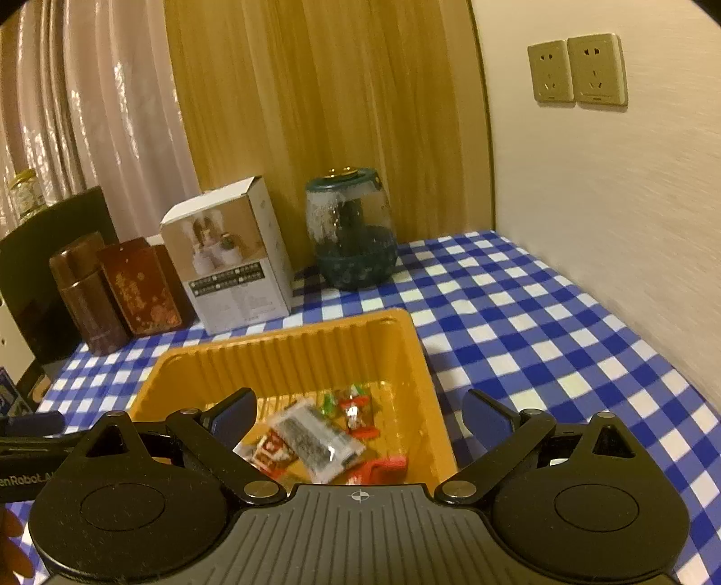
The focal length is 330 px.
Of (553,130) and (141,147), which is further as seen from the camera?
(141,147)

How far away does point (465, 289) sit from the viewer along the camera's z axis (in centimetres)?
45.0

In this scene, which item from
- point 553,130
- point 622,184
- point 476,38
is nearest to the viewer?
point 622,184

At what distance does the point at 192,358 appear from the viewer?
0.326 metres

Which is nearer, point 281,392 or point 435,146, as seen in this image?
point 281,392

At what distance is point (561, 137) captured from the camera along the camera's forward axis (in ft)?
1.142

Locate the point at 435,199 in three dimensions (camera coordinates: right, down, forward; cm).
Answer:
(13.5, -20.0, 56.9)

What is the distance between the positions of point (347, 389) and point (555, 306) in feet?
0.922

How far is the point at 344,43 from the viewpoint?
1.333ft

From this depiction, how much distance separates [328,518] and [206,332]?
48.8 cm

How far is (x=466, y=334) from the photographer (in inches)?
14.64

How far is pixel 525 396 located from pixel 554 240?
284mm

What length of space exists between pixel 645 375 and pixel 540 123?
36.3cm

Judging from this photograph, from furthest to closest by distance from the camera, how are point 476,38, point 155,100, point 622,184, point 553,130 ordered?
1. point 155,100
2. point 476,38
3. point 553,130
4. point 622,184

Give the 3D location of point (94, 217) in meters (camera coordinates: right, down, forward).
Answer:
(-0.731, -0.257, 0.687)

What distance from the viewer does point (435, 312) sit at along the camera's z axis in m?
0.417

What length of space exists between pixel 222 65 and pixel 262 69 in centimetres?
6.8

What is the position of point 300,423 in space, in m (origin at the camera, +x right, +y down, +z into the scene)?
(-0.051, 0.096, 0.275)

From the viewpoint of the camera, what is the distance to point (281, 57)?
403 mm

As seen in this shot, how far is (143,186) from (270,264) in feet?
3.952

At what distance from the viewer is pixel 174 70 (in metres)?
0.372

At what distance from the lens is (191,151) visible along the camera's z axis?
451 mm

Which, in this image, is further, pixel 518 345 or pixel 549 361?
pixel 518 345
